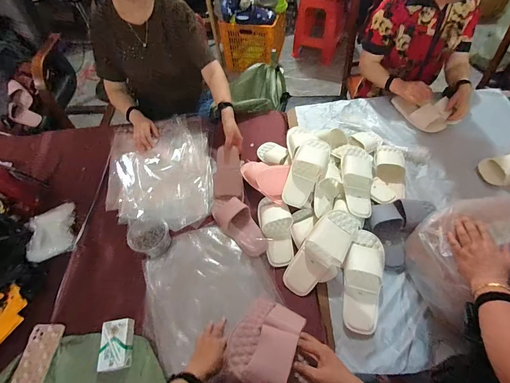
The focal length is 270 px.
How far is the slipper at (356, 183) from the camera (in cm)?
87.7
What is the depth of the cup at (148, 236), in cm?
83.8
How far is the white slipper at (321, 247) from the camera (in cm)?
79.1
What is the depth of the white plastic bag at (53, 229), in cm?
85.8
